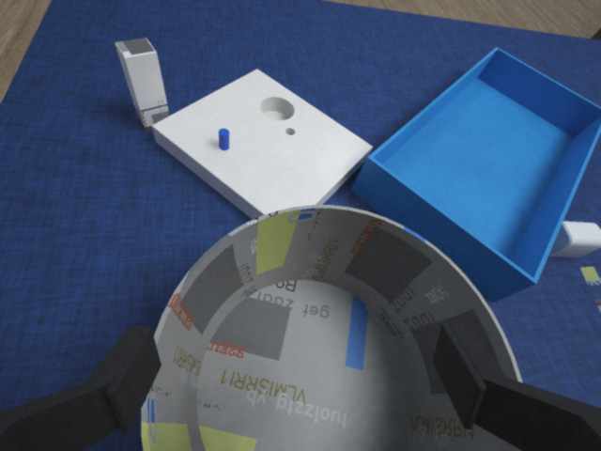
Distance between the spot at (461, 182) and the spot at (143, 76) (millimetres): 316
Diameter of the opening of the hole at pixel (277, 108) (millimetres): 35
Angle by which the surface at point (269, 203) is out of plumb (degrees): 90
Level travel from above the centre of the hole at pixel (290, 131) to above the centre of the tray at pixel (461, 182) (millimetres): 226
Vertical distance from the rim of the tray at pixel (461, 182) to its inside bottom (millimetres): 43
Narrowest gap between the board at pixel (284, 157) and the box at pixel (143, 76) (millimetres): 8
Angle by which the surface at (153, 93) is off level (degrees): 90
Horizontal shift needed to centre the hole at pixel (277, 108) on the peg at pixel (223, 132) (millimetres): 76
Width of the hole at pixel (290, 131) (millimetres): 10
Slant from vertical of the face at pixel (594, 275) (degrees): 59
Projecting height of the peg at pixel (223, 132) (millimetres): 17
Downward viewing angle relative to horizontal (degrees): 57
